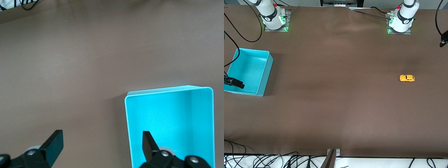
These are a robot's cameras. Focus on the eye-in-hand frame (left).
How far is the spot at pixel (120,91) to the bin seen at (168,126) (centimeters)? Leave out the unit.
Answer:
20.7
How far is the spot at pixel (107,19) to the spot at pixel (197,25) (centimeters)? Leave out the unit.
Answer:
28.8
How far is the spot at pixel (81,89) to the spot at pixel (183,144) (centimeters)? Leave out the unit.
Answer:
41.4
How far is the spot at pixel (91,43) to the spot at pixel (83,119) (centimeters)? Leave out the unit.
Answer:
28.0
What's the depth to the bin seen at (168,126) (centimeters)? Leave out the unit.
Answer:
47.6
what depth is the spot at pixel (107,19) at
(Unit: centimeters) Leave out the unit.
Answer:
45.0
